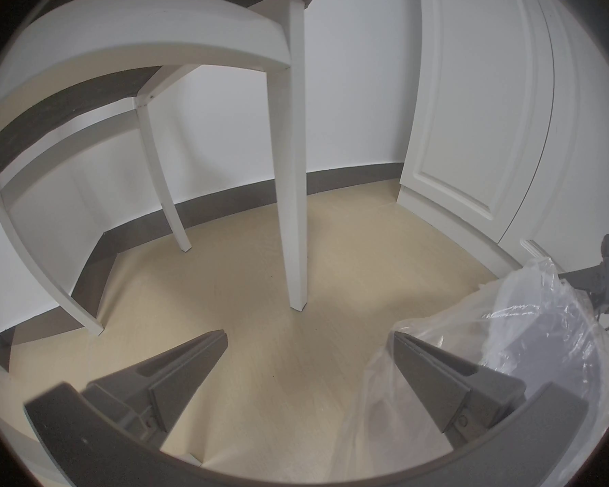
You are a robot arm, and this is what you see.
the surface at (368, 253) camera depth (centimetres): 44.5
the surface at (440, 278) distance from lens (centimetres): 37.3
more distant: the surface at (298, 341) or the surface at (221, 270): surface at (221, 270)
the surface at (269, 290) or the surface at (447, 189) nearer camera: surface at (269, 290)
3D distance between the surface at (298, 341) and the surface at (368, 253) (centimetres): 28.1
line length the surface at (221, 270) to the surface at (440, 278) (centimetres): 54.5
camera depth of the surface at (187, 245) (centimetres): 44.4
